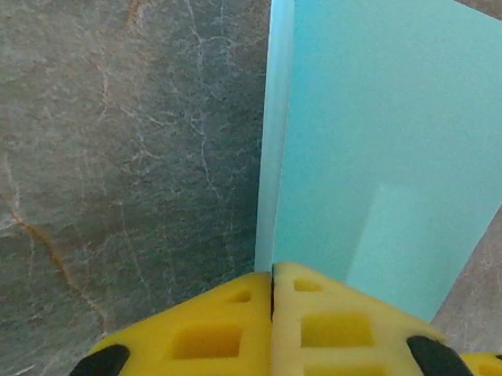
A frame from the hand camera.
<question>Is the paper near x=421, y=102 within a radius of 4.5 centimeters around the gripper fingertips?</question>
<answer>No</answer>
